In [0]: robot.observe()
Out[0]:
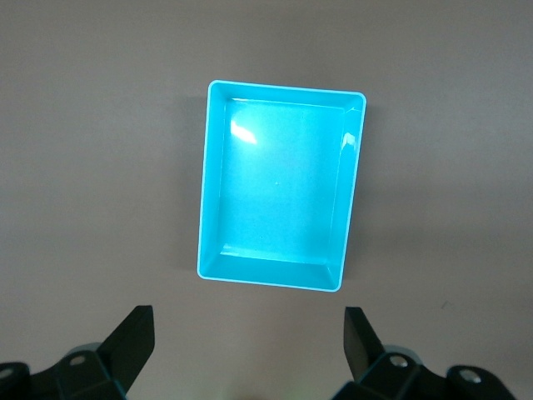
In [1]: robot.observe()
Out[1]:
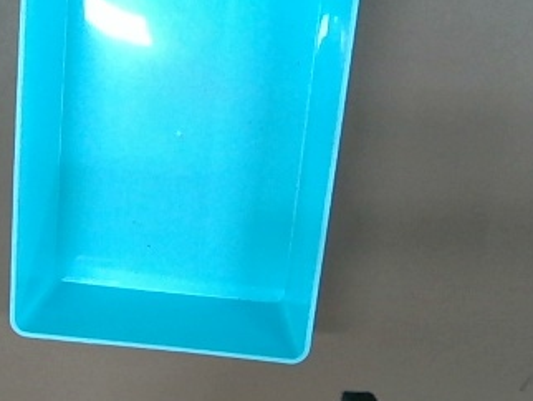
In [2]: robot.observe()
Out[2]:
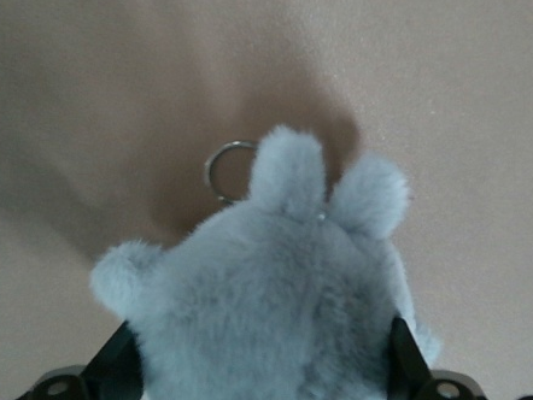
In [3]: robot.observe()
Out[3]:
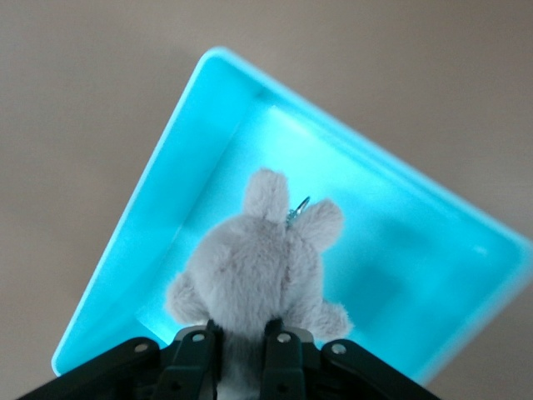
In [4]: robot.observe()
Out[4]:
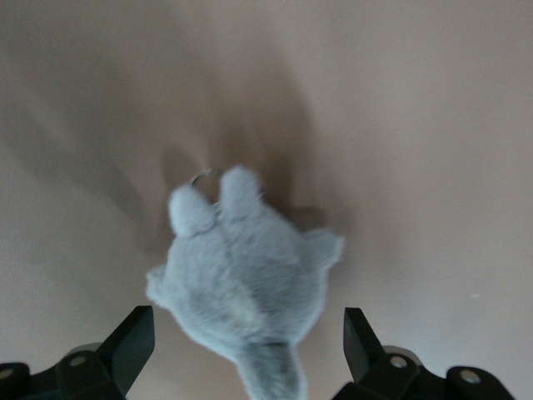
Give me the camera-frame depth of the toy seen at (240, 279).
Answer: 6.1 in
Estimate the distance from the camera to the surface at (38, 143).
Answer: 6.5 in
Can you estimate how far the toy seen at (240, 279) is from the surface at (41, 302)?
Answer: 6.4 in
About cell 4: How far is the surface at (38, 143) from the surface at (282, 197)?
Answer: 5.2 in
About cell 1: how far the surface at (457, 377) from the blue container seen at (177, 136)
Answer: 14.1 in
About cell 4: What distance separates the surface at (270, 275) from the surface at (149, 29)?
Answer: 4.9 in
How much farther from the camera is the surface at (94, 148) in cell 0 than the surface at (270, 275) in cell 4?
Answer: 17.9 in
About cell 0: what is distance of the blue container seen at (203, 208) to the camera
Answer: 20.8 in
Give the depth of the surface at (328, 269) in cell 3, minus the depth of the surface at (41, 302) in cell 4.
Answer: 3.7 in
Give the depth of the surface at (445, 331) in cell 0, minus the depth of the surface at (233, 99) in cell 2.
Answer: 19.9 in
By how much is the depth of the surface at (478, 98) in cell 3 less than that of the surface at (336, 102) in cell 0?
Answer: 11.1 in
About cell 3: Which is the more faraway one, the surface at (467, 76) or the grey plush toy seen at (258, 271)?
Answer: the surface at (467, 76)
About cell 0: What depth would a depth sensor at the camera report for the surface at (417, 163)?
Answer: 23.5 in
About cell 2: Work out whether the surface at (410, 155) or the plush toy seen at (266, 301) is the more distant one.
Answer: the surface at (410, 155)
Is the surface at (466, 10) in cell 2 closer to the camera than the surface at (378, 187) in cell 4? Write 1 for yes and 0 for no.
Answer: 1
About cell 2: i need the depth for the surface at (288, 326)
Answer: 5.1 in
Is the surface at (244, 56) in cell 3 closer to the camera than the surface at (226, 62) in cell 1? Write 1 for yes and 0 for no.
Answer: 1
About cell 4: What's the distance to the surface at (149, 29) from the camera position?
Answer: 5.6 in
